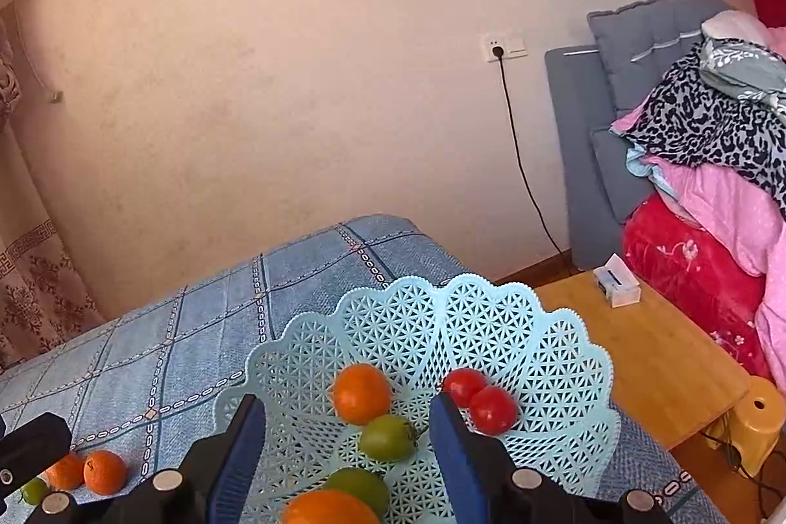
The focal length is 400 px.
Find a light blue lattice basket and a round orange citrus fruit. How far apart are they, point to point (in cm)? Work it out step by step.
Light blue lattice basket: at (417, 330), depth ~ 28.1 cm
Round orange citrus fruit: at (359, 388), depth ~ 23.9 cm
Difference in the image plane ~ 5.3 cm
Depth difference = 28.1 - 23.9 = 4.2 cm
Total distance = sqrt(difference in the image plane**2 + depth difference**2) = sqrt(5.3**2 + 4.2**2) = 6.8 cm
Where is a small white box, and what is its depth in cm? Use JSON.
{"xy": [616, 280], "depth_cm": 87.1}
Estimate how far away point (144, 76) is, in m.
0.899
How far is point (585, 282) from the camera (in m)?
0.973
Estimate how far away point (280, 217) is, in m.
1.188
